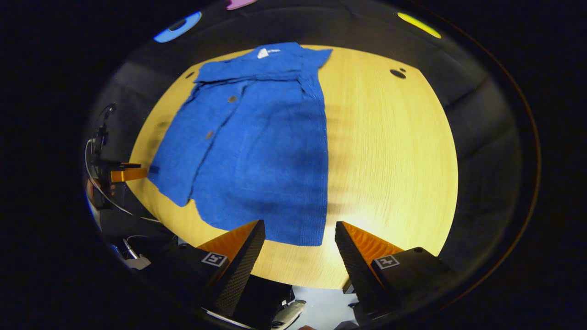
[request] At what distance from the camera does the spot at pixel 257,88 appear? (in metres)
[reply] 0.318 m
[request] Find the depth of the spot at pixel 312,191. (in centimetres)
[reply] 23.4 cm
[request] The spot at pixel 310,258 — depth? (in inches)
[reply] 8.1 in
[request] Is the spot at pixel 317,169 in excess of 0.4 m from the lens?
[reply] no
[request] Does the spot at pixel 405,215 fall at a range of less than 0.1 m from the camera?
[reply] no
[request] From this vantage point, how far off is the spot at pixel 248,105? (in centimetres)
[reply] 30.2 cm
